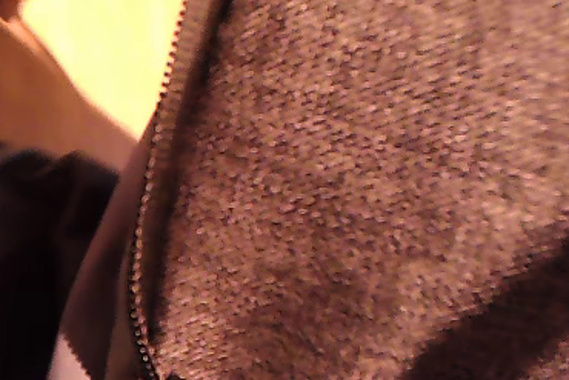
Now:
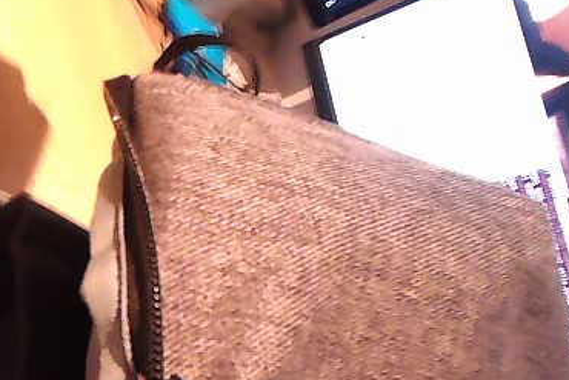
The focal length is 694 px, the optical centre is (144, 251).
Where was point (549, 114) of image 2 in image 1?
out of view
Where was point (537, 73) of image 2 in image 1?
out of view
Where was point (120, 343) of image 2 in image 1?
moved
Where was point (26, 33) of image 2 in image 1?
out of view
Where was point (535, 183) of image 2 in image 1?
out of view
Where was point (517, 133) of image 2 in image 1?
out of view
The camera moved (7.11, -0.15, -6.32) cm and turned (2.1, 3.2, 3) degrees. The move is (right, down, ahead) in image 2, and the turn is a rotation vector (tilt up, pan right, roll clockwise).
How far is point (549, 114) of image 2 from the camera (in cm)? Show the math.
Match in image 1: out of view, so can't triangulate
Estimated depth ~ 50.1 cm
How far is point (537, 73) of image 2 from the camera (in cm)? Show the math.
Match in image 1: out of view, so can't triangulate
Estimated depth ~ 50.5 cm
